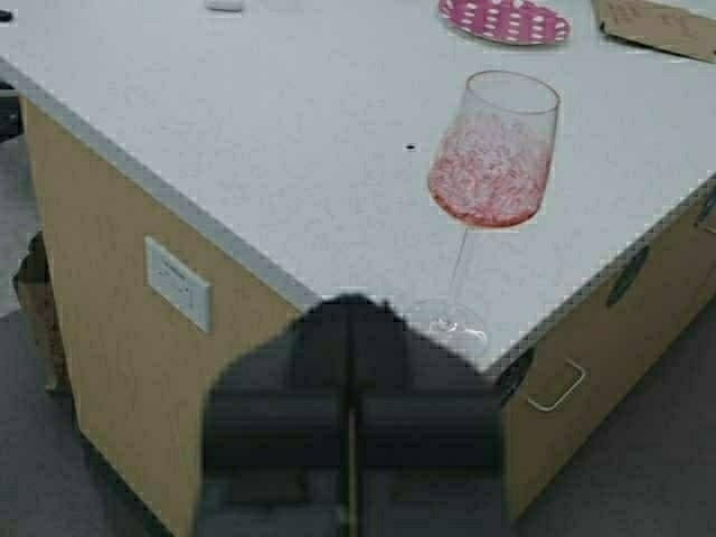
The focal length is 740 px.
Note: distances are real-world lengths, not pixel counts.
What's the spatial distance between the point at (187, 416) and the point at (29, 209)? 1.289 m
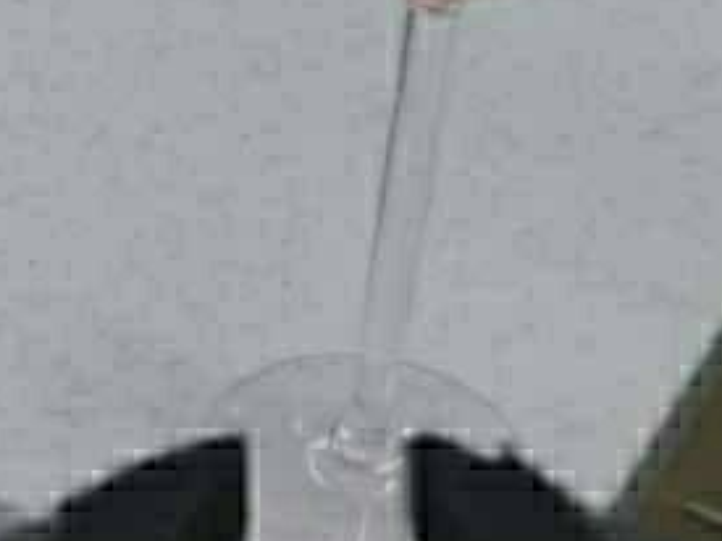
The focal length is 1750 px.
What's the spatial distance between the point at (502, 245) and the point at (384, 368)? 0.090 m
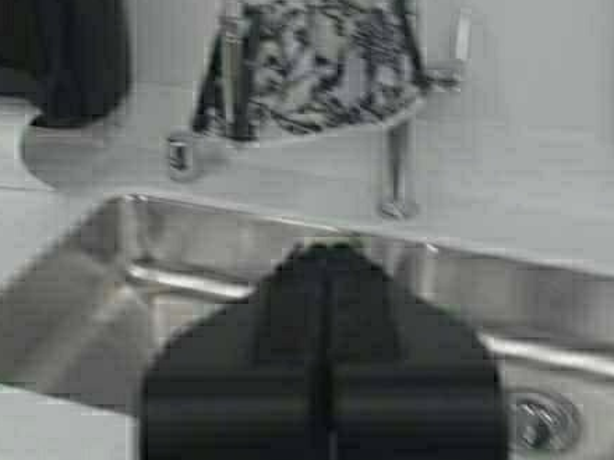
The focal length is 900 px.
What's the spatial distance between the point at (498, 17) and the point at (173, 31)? 0.400 m
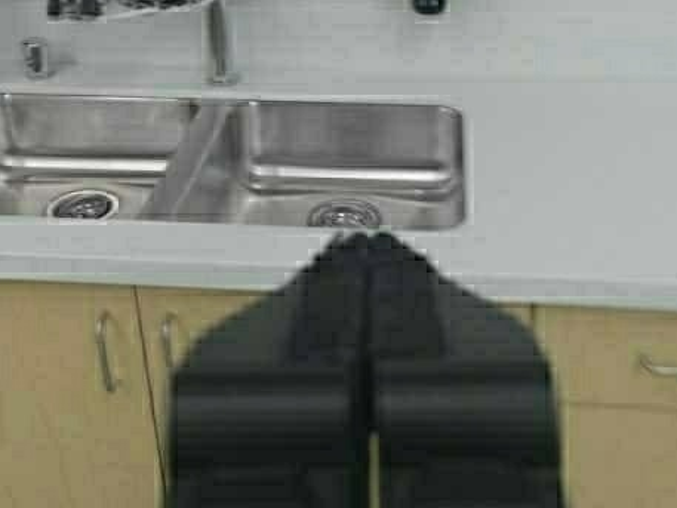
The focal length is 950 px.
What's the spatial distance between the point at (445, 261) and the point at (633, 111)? 0.472 m
